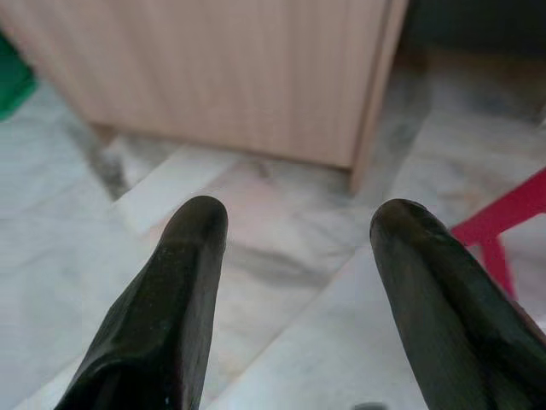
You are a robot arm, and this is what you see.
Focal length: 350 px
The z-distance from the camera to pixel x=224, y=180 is 74.2 cm.
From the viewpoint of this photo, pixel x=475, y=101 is 81.7 cm away.
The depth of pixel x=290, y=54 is 44.0 cm.
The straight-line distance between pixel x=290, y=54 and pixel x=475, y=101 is 59.6 cm.
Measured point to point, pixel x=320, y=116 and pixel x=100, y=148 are 55.5 cm apart.
